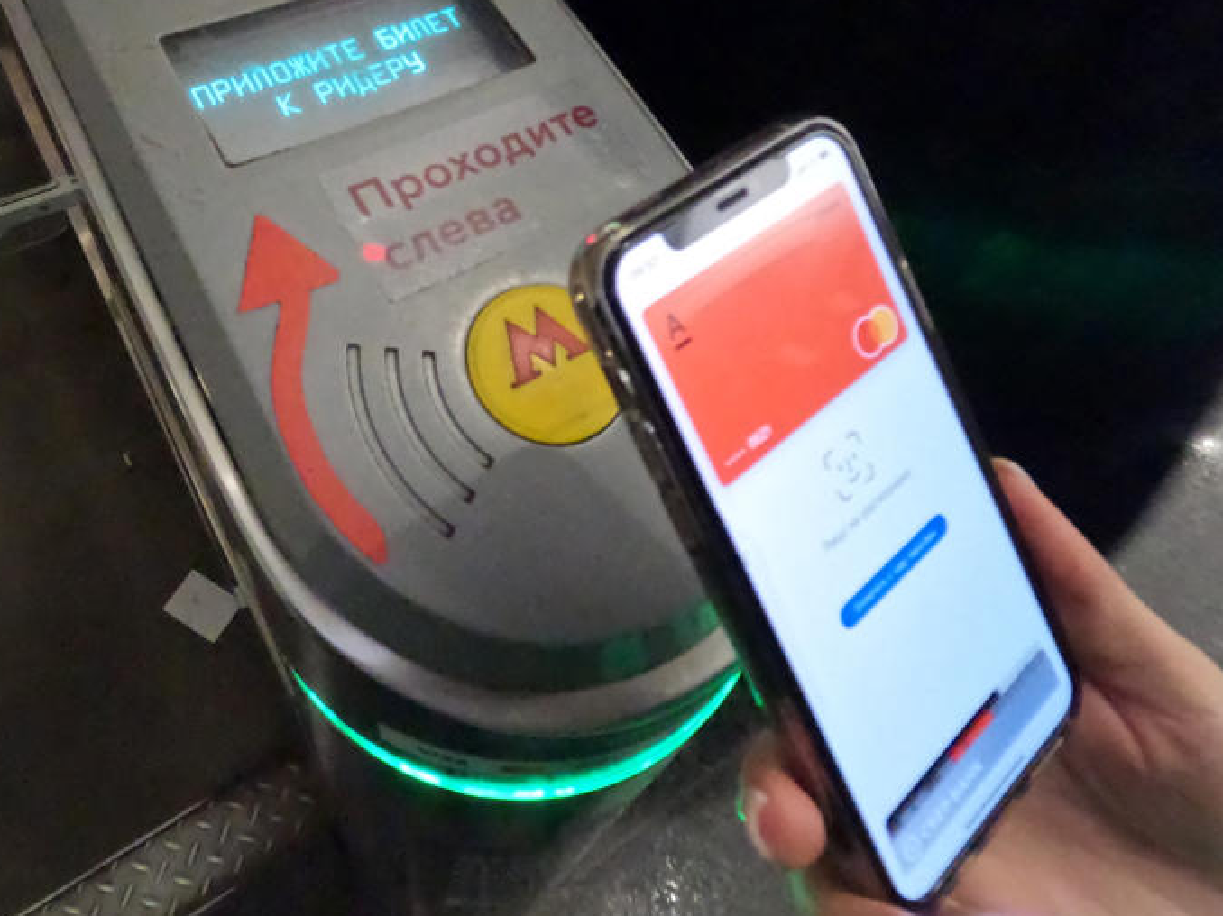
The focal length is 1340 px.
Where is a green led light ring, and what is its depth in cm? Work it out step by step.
Pixel: (534, 783)
Edges: (336, 729), (693, 736)
Span in the image = √((693 - 336)² + (736 - 729)²) = 357 px
Real span ≈ 16.6 cm
Depth = focal length × real span / span in the image = 1340 × 16.6 / 357 = 62.3 cm
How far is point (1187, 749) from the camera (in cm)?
64.3
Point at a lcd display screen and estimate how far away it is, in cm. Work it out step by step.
Pixel: (341, 56)
Edges: (190, 96), (504, 20)
Span in the image = √((504 - 190)² + (96 - 20)²) = 323 px
Real span ≈ 14.9 cm
Depth = focal length × real span / span in the image = 1340 × 14.9 / 323 = 61.8 cm
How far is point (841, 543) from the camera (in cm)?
53.5
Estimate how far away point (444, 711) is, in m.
0.529
